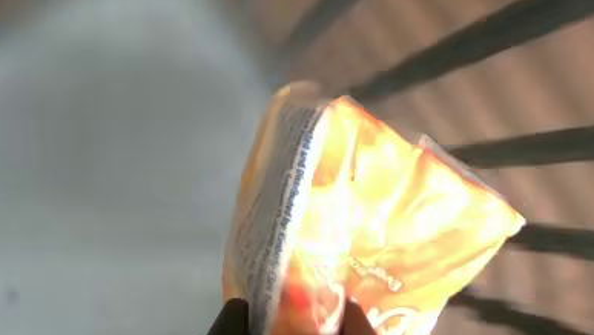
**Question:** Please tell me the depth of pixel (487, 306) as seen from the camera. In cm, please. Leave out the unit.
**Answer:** 34.4

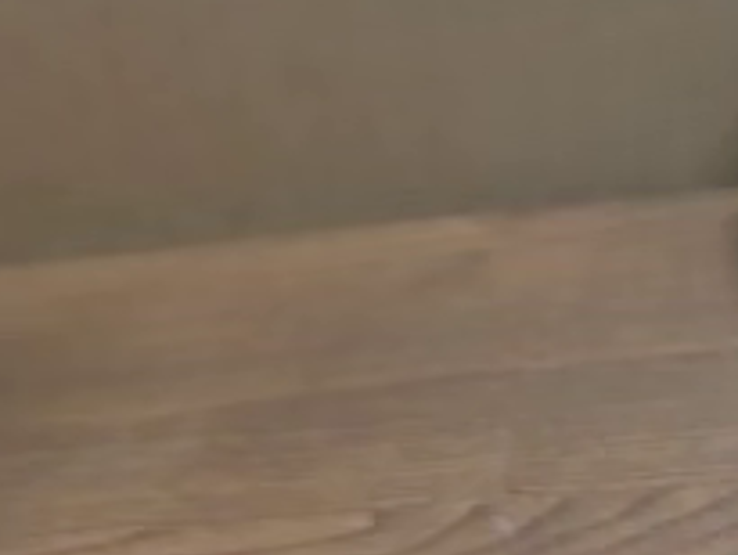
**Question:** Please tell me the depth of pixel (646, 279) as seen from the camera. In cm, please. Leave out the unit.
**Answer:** 52.4

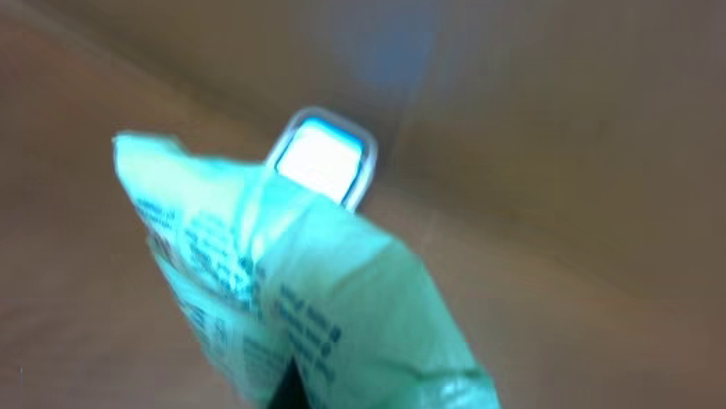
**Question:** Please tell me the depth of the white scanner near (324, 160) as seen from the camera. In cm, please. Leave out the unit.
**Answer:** 40.0

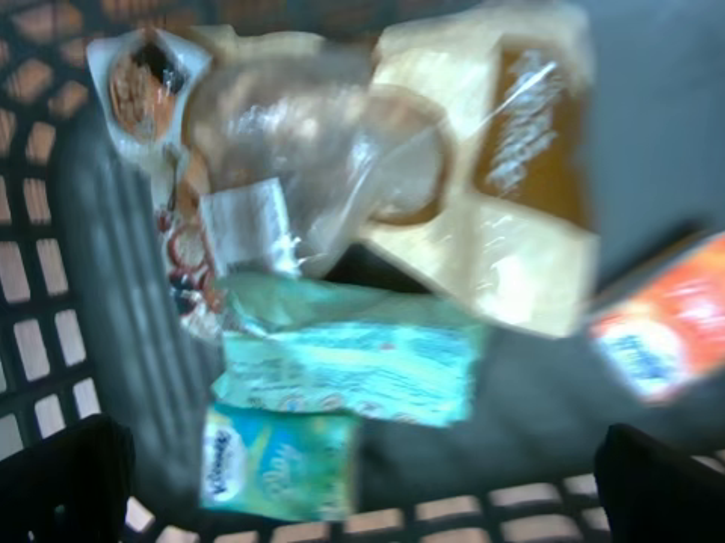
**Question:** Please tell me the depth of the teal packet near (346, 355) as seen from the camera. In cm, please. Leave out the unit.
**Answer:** 22.6

